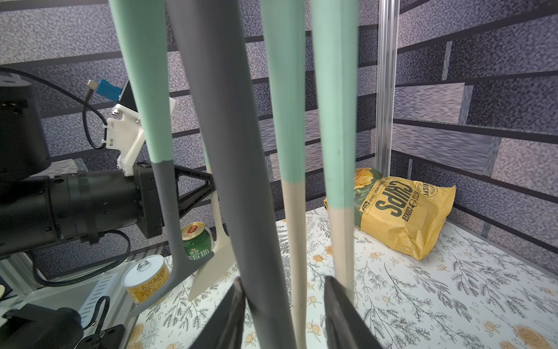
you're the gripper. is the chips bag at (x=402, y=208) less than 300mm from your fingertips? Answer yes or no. No
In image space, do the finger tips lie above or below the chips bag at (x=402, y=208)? Below
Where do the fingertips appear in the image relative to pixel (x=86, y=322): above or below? Above
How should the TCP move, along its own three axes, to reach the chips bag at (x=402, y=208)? 260mm to the right, 162mm down and 291mm forward
